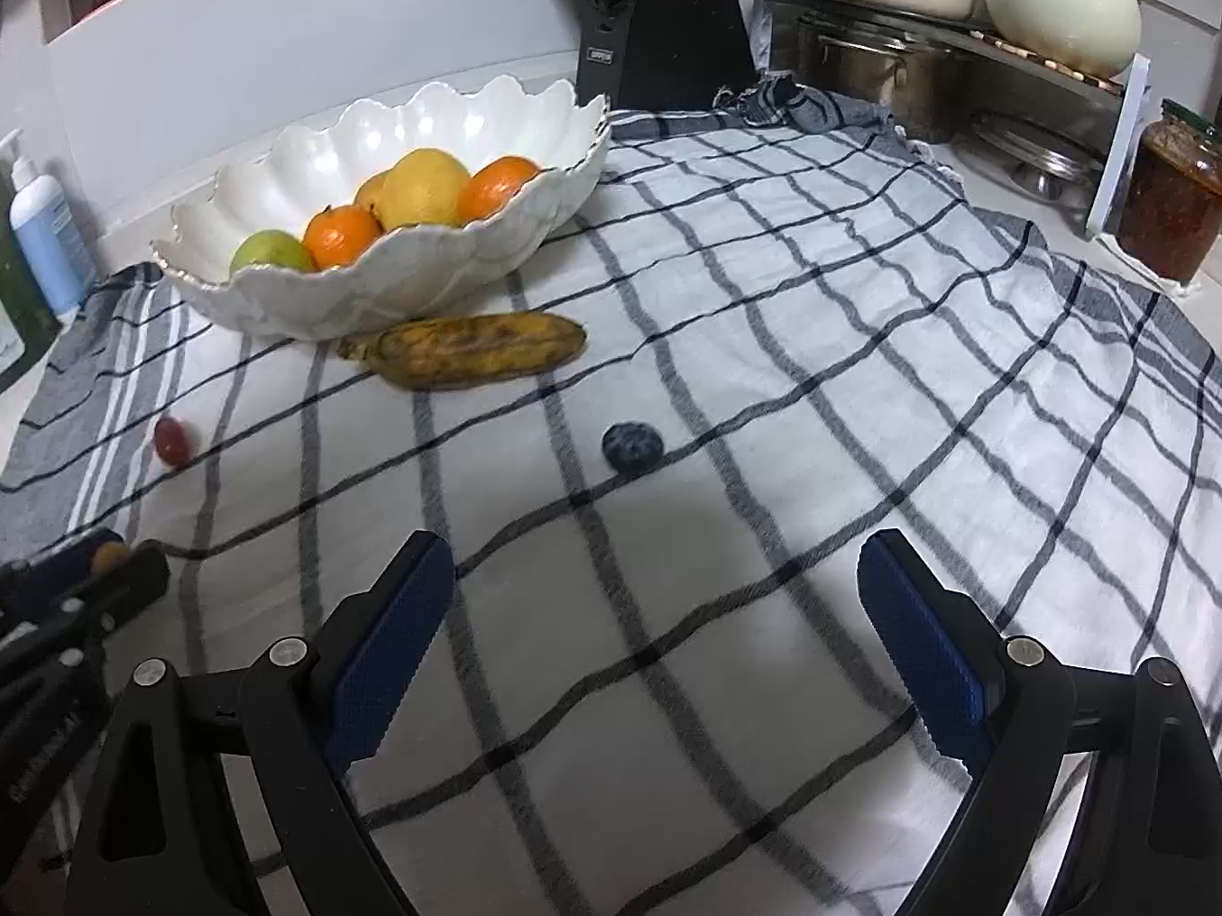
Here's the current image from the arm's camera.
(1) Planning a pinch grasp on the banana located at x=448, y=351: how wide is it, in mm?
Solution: Looks like 28 millimetres.
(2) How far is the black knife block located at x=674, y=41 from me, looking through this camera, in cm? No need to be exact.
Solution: Roughly 42 centimetres.
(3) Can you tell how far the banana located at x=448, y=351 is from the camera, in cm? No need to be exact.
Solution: About 21 centimetres.
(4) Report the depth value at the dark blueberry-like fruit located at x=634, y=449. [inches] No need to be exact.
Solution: About 7 inches.
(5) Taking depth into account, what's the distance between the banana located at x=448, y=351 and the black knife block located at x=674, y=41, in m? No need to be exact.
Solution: ~0.36 metres
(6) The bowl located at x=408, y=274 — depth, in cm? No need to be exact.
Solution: 20 centimetres from the camera.
